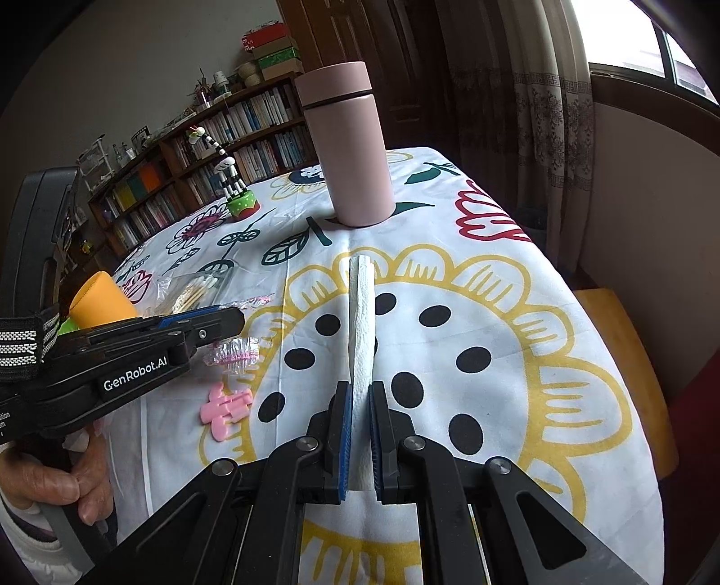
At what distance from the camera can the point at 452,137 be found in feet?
4.314

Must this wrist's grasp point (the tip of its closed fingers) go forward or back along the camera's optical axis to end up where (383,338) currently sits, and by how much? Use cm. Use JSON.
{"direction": "forward", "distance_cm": 3.2}

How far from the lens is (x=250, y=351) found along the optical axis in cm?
16.6

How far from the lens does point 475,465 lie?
0.069 meters

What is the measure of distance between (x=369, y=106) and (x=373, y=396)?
0.720 ft

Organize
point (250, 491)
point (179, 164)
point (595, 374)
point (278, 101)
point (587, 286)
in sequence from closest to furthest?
point (250, 491) → point (595, 374) → point (587, 286) → point (278, 101) → point (179, 164)

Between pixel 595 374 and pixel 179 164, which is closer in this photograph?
pixel 595 374

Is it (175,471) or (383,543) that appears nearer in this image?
(383,543)

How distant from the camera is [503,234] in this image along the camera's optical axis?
20.4 centimetres

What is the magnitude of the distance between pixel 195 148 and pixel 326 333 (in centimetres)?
160.1

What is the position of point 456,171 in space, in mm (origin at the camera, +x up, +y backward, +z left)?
(196, -320, -127)

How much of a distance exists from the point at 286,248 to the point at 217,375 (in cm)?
14.5

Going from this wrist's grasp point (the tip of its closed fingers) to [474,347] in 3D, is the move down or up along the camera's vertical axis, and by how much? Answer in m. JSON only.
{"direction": "up", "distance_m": 0.020}

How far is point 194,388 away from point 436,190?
0.305 metres

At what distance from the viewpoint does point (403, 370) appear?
0.473ft

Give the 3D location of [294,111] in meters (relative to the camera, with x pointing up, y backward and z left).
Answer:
(1.028, -1.076, 0.335)

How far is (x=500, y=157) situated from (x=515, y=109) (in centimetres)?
26.9

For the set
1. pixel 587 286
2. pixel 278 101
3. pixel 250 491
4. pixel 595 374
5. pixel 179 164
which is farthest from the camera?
pixel 179 164

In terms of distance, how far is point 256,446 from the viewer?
0.131 metres

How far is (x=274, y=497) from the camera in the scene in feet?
0.175

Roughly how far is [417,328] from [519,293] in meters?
0.073

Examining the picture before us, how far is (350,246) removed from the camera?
0.237m

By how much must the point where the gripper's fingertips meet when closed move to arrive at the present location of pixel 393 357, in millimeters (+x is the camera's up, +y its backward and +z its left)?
(14, -22, -16)

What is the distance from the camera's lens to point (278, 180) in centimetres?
44.6

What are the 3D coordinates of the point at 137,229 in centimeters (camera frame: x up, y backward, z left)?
(59.7, -135.0, 152.7)

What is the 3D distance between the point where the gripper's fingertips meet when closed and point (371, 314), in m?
0.041

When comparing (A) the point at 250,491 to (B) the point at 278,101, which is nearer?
(A) the point at 250,491
